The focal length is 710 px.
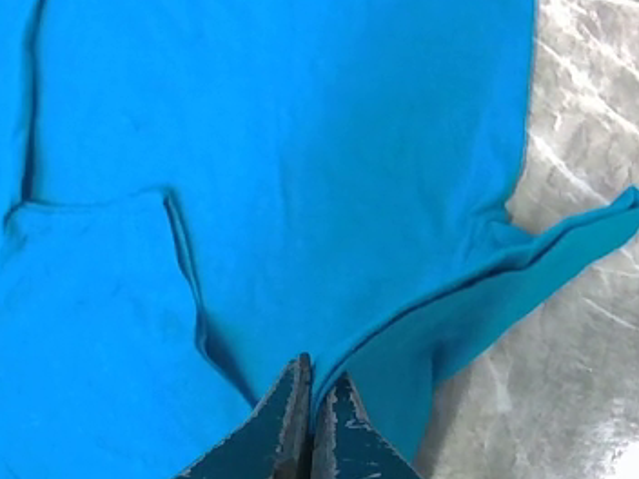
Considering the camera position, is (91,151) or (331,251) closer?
(331,251)

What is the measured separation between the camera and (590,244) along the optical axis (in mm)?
265

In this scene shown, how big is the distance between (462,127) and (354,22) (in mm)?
66

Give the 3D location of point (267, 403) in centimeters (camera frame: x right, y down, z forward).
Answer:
(-0.8, 2.7, 11.6)

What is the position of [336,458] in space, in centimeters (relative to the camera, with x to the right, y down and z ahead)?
(0.2, 2.9, 9.1)

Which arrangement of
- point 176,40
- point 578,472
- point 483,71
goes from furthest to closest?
point 176,40 → point 483,71 → point 578,472

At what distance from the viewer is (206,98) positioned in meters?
0.320

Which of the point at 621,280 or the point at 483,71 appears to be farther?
the point at 483,71

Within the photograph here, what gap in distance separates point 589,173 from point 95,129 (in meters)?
0.216

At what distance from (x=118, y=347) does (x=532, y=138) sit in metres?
0.194

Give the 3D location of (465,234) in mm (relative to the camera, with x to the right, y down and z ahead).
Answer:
(58, -2, 280)

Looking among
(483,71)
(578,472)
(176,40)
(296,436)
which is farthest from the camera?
(176,40)

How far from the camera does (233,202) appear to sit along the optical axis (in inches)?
12.19

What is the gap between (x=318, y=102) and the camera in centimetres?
30.6

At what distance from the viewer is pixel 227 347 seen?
300 millimetres

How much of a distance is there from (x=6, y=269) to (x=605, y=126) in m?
0.265

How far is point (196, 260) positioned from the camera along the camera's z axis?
0.310 metres

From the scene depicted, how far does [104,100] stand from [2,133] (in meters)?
0.052

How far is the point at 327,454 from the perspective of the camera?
0.307 ft

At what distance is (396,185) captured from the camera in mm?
292

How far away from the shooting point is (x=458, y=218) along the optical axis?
0.928 ft

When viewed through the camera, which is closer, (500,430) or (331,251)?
(500,430)

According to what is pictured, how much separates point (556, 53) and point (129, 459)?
245mm
